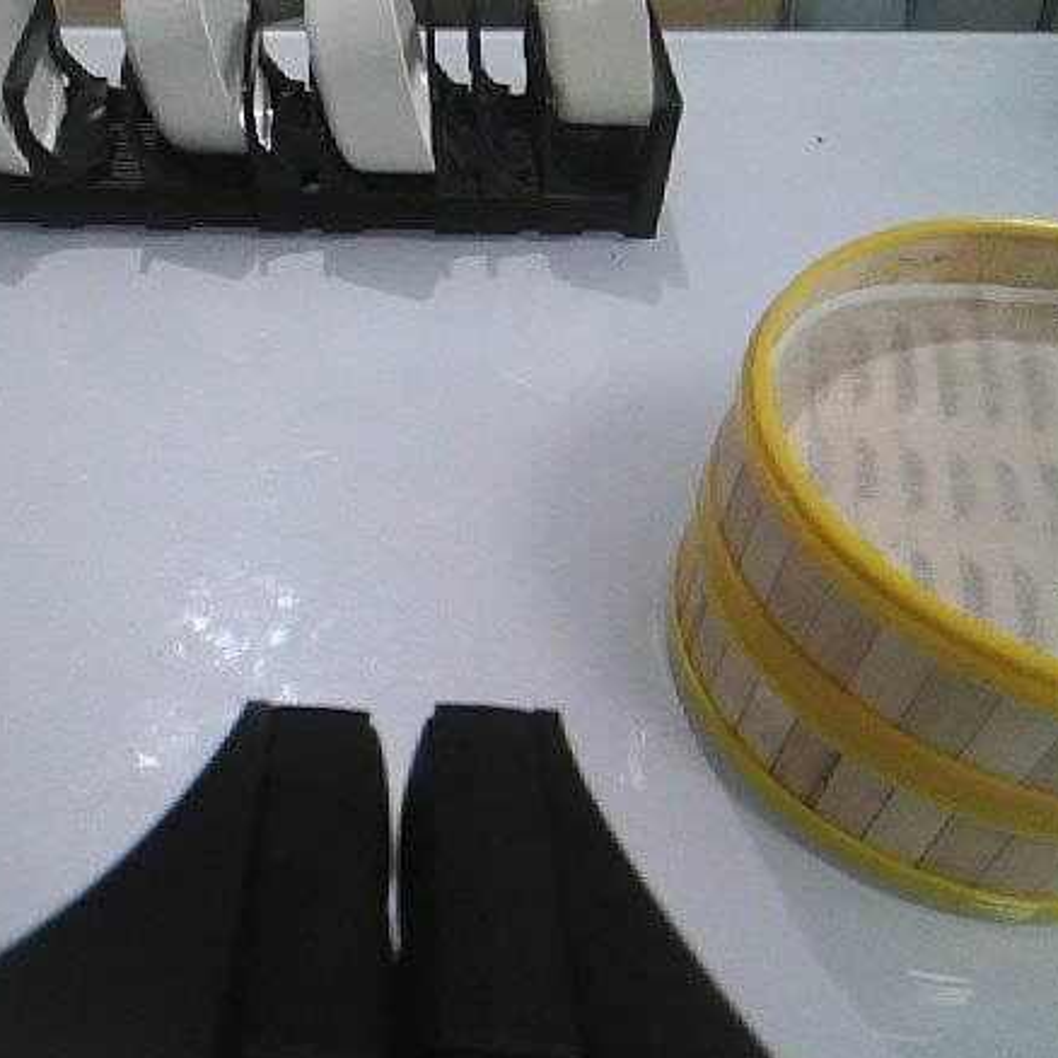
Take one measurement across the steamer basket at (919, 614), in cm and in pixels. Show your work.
True span ≈ 22.4 cm
Edges: (920, 225), (920, 894)
Span in pixels = 894 − 225 = 669 px
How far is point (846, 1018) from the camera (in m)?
0.378
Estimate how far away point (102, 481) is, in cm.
52.4
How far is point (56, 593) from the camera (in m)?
0.481
